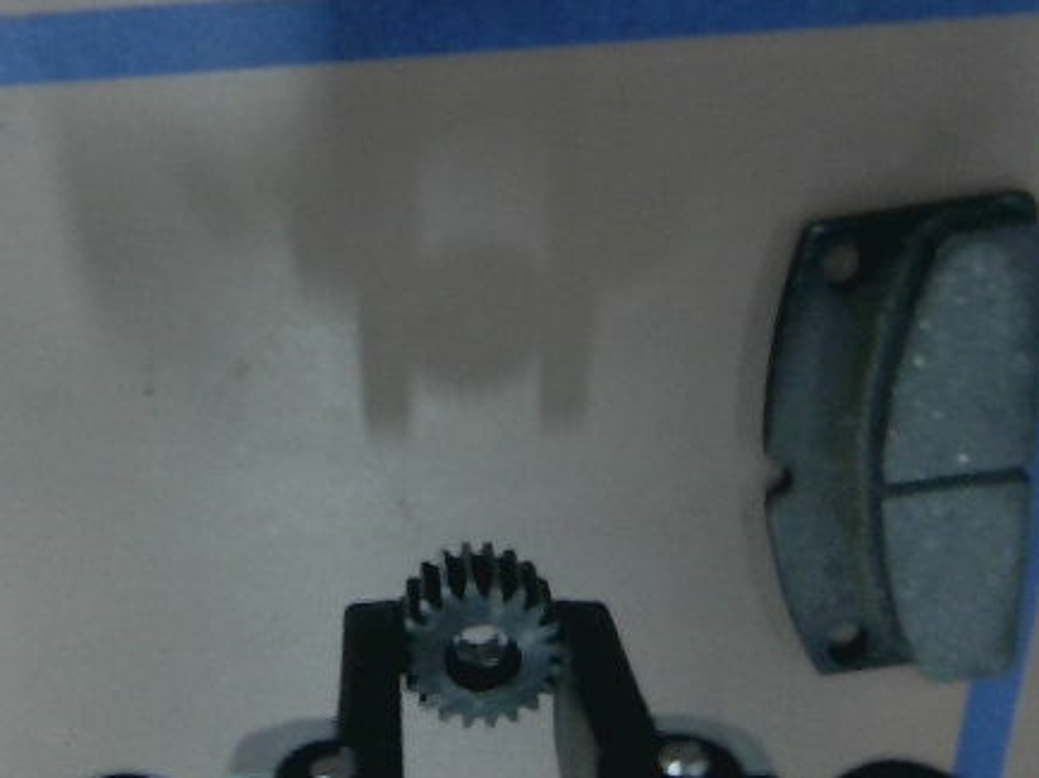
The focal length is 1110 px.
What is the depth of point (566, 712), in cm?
13.0
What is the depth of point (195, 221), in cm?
16.8
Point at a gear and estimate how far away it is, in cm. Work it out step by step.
Position in the image: (487, 652)
Edge pixels: (479, 548), (487, 721)
Size in pixels = √((487 − 479)² + (721 − 548)²) = 173 px
True size ≈ 2.3 cm
Distance from the camera = focal length × true size / size in pixels = 1110 × 2.3 / 173 = 14.8 cm
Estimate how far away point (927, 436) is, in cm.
17.7
